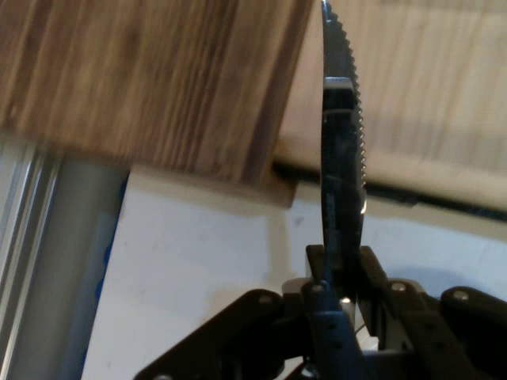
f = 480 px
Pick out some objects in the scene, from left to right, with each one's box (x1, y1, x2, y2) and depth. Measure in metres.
1. light wooden board: [0, 0, 311, 188]; 0.347 m
2. light wooden board: [276, 0, 507, 210]; 0.416 m

